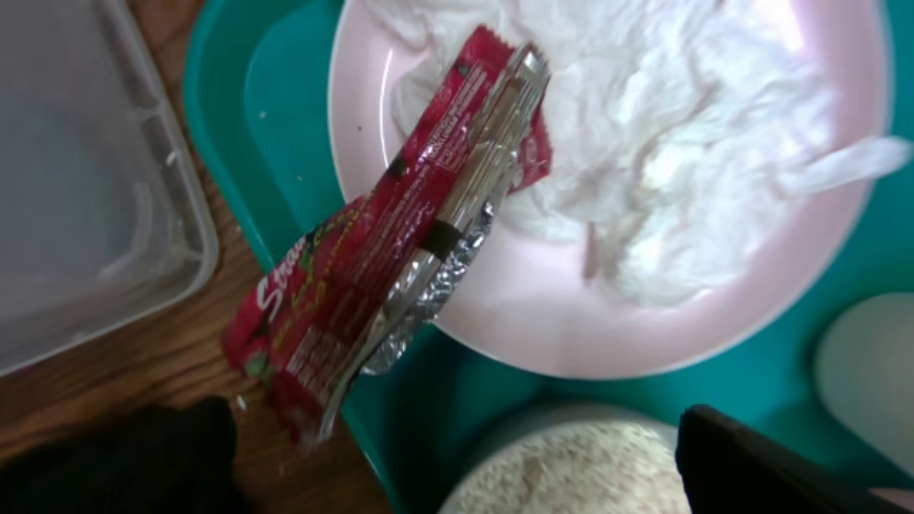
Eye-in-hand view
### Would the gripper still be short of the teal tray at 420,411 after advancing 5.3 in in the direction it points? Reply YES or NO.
NO

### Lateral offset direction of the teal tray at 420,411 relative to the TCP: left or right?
left

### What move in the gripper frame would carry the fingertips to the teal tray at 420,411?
left 0.6 in, then down 2.6 in, then forward 2.8 in

